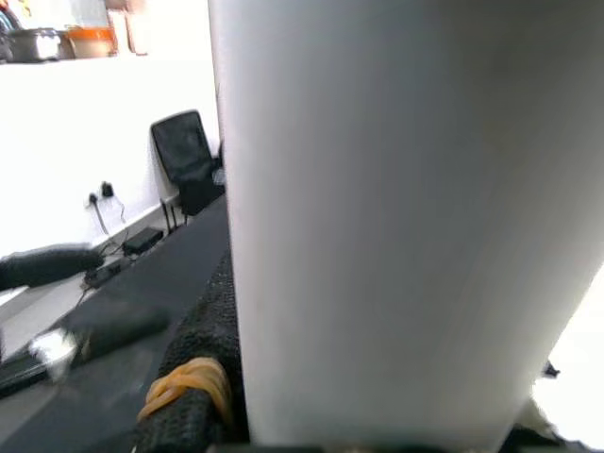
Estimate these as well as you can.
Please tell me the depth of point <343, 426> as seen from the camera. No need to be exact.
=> 6 cm
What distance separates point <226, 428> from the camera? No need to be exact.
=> 7 cm
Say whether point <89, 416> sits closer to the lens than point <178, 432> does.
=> no
